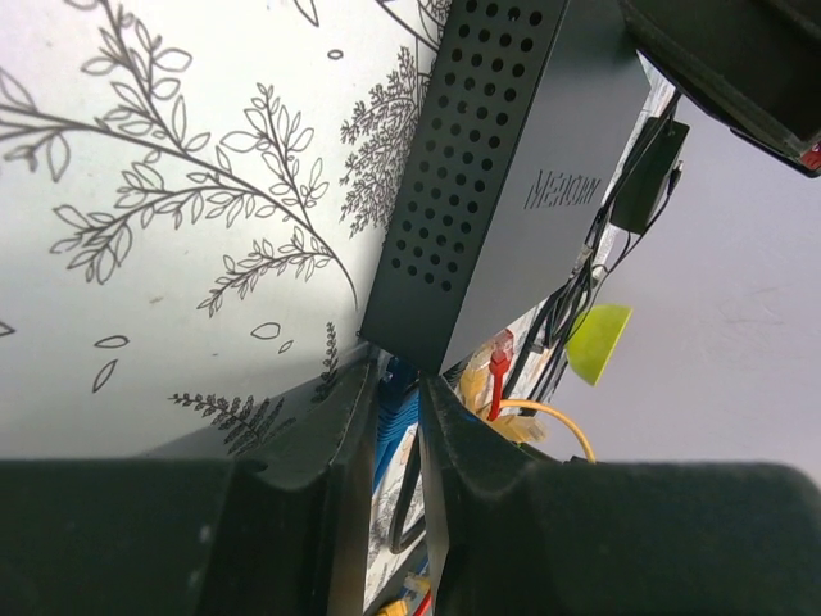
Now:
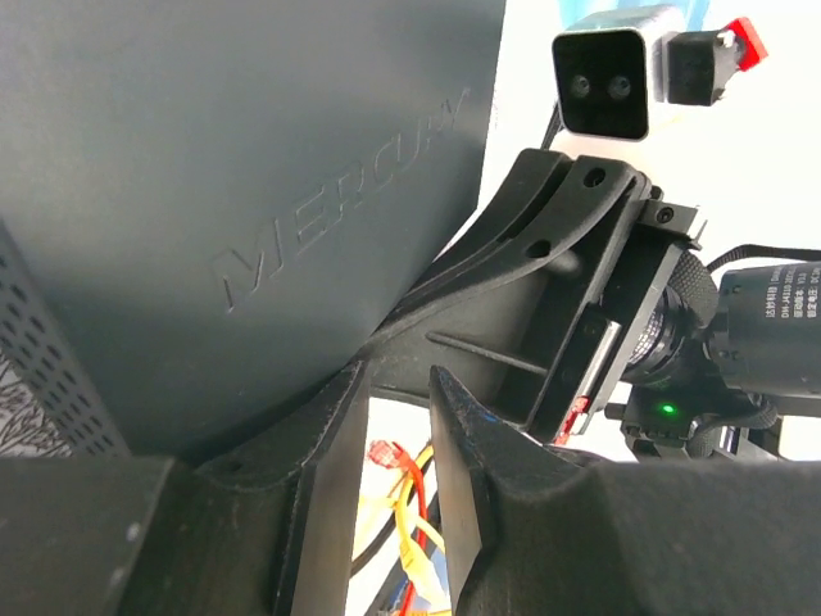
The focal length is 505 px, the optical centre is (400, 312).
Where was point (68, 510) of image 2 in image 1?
on the gripper
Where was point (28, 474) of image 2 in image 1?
on the gripper
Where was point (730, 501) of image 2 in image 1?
on the gripper
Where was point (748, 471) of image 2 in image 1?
on the gripper
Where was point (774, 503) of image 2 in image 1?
on the gripper
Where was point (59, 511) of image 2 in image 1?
on the gripper
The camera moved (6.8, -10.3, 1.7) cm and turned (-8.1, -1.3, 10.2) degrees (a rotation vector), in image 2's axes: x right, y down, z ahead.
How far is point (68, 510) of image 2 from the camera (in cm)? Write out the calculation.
Same point in image 1: it moves with the camera, so can't triangulate
Estimated depth ≈ 3.1 cm
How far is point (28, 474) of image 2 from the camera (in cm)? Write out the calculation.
Same point in image 1: it moves with the camera, so can't triangulate
Estimated depth ≈ 3.3 cm
